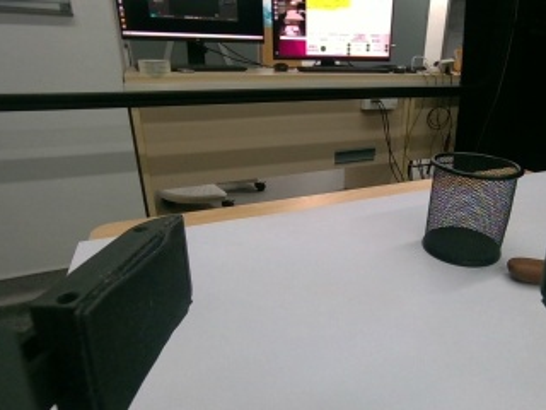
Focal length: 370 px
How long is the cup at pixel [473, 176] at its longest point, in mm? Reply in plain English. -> I'd say 126 mm.
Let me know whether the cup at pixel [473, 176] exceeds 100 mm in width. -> no
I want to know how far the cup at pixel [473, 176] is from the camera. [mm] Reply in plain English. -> I'd say 338 mm.
